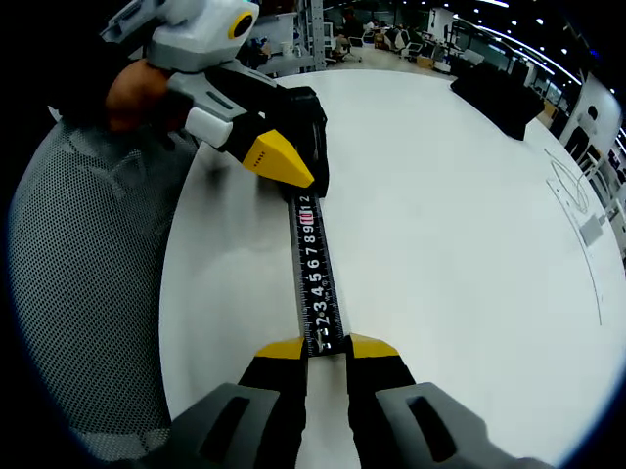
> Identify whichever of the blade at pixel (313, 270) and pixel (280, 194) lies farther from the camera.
Looks like pixel (280, 194).
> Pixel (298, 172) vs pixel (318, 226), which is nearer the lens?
Pixel (298, 172) is in front.
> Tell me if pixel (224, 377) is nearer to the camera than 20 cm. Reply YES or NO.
YES.
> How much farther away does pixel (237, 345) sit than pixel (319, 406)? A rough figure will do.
Pixel (237, 345) is farther by 2 cm.
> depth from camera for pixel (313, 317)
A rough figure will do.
Roughly 12 cm.
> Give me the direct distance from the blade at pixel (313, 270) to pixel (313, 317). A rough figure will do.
It's about 3 cm.
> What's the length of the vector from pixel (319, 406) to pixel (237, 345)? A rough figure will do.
My estimate is 7 cm.
